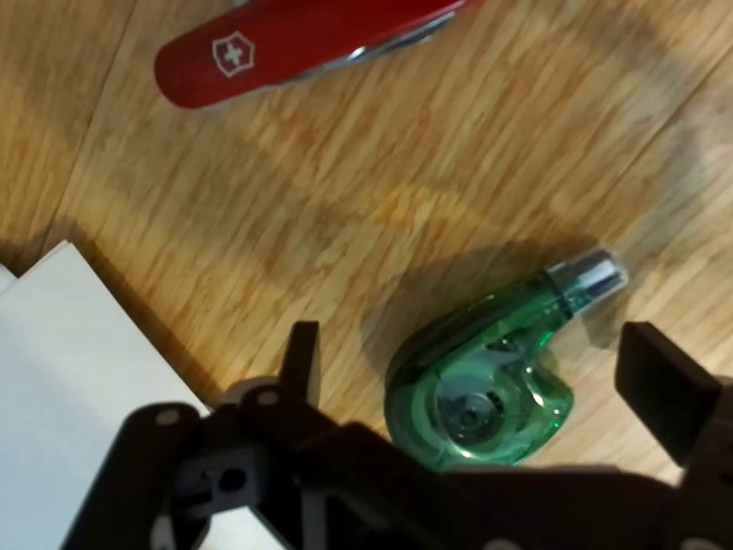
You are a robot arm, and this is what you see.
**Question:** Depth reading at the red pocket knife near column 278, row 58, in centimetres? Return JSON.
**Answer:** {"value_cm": 13.8}

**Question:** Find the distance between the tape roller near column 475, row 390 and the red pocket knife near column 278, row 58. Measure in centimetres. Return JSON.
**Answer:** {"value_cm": 10.4}

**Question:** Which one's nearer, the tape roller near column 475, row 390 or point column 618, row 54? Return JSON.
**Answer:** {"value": "point column 618, row 54"}

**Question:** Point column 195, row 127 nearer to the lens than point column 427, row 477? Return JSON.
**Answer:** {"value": false}

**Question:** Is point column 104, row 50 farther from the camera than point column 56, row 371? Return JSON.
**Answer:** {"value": false}

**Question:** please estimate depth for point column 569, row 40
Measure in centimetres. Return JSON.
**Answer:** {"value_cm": 14.0}

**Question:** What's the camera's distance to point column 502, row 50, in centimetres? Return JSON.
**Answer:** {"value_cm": 14.3}

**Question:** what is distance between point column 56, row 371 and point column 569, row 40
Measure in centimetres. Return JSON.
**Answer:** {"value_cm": 19.0}

